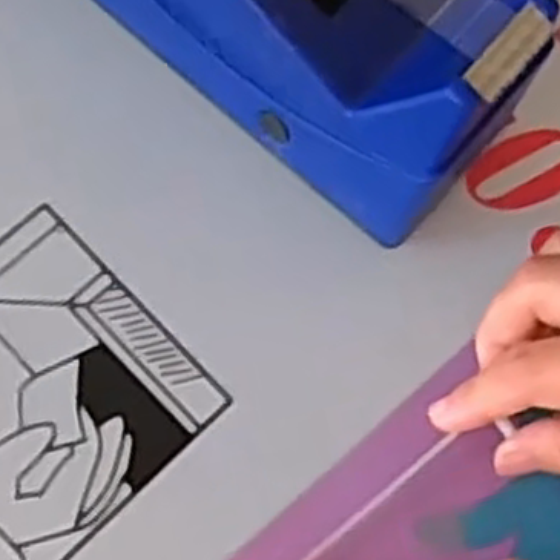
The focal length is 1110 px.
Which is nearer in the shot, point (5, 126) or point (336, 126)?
point (336, 126)

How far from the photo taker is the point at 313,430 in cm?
36.9

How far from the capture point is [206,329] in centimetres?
37.4

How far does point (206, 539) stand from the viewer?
0.361 meters

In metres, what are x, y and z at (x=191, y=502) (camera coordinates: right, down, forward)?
(-0.028, 0.070, 0.362)

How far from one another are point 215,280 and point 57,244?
0.179 ft

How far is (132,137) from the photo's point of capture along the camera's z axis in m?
0.384

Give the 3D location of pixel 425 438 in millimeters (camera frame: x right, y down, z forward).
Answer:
(47, 51, 369)

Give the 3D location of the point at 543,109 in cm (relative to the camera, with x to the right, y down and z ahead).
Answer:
(9.7, -6.3, 40.5)

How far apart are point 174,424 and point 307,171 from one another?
9.4cm

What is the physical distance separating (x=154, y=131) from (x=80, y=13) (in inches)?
2.10

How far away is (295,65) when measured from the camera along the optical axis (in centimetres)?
32.8

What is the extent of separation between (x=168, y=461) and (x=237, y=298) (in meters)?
0.057

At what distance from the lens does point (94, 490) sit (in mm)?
360

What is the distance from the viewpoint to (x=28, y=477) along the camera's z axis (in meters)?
0.358

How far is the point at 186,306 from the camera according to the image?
375mm

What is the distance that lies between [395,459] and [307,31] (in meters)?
0.141

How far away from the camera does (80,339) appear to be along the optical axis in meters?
0.368

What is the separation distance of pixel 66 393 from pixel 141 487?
38 mm
